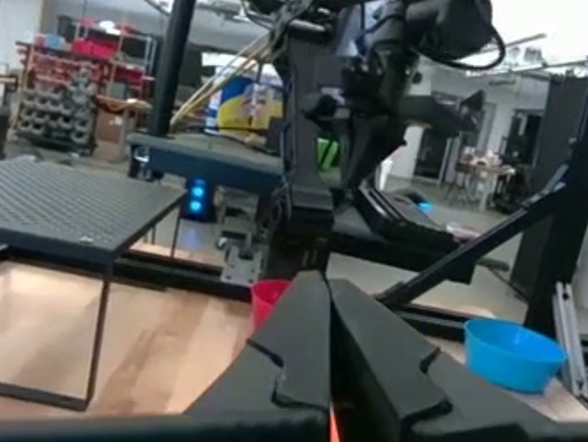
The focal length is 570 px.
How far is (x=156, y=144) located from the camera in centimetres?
114.1

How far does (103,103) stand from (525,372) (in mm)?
4243

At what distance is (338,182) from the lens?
75.6cm

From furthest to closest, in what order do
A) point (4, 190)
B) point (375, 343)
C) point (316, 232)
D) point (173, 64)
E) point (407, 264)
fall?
point (173, 64) > point (407, 264) > point (316, 232) > point (4, 190) > point (375, 343)

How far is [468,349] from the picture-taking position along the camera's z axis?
0.69m

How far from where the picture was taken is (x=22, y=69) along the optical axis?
429.2 centimetres

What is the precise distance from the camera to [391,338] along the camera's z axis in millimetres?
79

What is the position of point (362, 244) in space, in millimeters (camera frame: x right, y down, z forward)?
(116, 40, 978)

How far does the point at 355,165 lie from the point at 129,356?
11.74 inches

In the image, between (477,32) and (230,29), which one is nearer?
(477,32)

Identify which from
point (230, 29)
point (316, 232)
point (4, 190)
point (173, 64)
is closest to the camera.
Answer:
point (4, 190)

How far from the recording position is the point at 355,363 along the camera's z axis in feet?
0.26

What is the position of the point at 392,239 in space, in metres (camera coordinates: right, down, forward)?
(0.168, 0.031, 0.981)

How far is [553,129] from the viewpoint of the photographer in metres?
3.39

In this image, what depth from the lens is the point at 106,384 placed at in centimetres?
47.6

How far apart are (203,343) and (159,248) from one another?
0.866 ft

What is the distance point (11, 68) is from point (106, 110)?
1.00 metres

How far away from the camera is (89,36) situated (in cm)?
450.6

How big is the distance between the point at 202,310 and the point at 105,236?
221mm

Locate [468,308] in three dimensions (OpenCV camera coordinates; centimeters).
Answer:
(25.9, 12.9, 85.8)

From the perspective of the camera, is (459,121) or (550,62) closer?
(459,121)

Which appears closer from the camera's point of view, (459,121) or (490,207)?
(459,121)

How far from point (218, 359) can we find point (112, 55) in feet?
14.14
